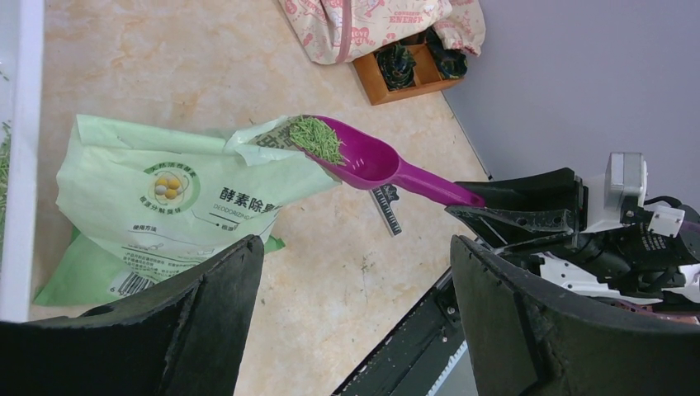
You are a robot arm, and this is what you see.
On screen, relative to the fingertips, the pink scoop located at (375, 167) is higher.
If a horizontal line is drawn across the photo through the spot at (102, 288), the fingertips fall above it.
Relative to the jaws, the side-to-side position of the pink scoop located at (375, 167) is 2.1 cm right.
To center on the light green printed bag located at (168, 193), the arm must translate left.
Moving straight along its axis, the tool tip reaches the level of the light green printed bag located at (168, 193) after 11.6 cm.
